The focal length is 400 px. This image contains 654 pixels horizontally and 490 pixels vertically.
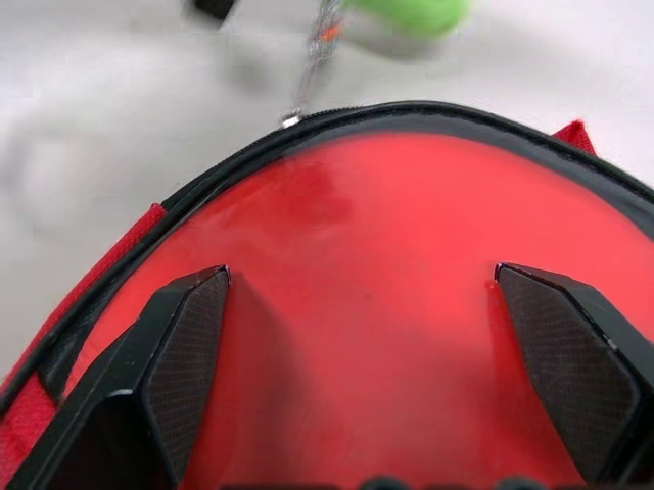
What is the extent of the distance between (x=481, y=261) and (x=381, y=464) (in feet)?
0.190

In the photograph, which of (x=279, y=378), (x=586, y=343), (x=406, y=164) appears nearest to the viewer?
(x=586, y=343)

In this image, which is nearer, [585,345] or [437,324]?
[585,345]

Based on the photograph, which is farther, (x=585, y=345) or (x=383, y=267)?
(x=383, y=267)

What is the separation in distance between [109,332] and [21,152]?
0.083 m

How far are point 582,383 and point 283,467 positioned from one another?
59 millimetres

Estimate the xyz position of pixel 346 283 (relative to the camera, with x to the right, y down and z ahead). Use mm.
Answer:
(6, 10, 104)

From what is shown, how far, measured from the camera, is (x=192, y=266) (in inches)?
4.05

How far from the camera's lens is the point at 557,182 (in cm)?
12.6

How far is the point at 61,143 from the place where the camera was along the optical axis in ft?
0.446

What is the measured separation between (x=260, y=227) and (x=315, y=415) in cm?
5.0

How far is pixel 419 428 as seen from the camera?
0.088 m

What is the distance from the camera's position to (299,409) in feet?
0.290

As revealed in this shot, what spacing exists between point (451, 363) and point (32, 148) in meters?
0.147

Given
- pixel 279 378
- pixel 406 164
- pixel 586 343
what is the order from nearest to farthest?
pixel 586 343, pixel 279 378, pixel 406 164

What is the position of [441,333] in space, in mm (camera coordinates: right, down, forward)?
(29, 22, 98)

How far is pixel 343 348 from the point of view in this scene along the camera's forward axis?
96 millimetres

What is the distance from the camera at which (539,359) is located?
82 millimetres

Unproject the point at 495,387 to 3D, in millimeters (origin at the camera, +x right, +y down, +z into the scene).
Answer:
(39, 33, 91)

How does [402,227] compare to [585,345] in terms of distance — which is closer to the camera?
[585,345]

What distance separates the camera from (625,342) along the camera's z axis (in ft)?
0.207

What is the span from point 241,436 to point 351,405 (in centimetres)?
2.4

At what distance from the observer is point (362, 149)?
123 mm
